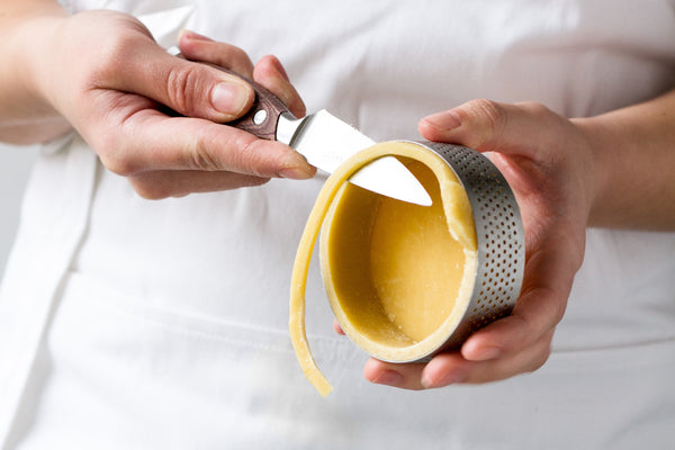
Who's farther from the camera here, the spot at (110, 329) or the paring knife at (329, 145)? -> the spot at (110, 329)
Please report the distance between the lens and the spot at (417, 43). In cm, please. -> 45.3 cm
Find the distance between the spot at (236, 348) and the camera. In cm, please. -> 47.6 cm
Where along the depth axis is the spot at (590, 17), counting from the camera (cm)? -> 44.8 cm
